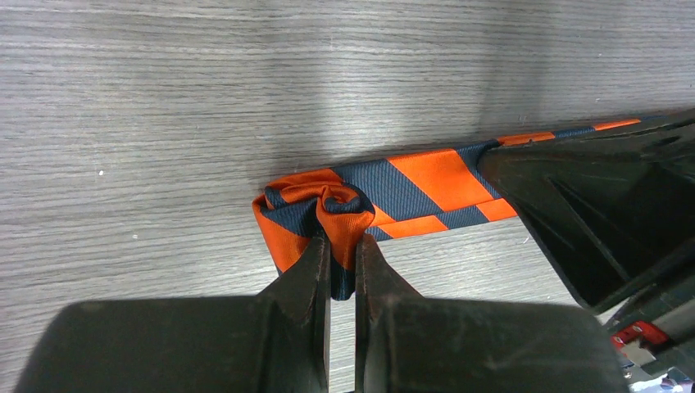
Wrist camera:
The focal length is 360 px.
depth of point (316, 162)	15.4 cm.
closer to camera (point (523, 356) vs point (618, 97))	Point (523, 356).
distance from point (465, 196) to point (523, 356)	15.2 cm.
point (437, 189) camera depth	16.9 cm.
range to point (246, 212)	15.6 cm.
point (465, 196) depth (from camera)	17.6 cm.
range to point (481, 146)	16.8 cm.
